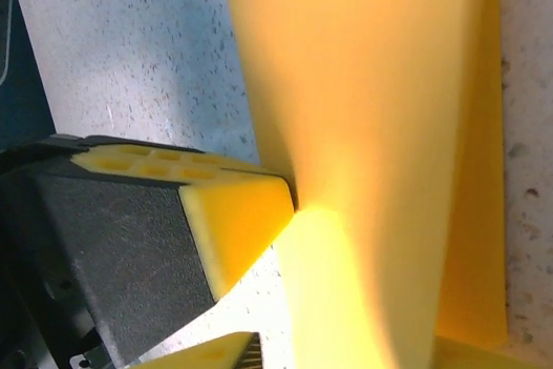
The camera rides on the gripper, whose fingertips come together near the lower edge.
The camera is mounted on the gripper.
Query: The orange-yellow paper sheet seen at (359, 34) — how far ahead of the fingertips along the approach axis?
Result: About 3.5 cm
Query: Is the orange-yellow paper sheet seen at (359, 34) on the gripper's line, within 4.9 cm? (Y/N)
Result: N
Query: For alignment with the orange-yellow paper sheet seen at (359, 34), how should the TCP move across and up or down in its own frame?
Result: Right: 0.7 cm and up: 6.4 cm
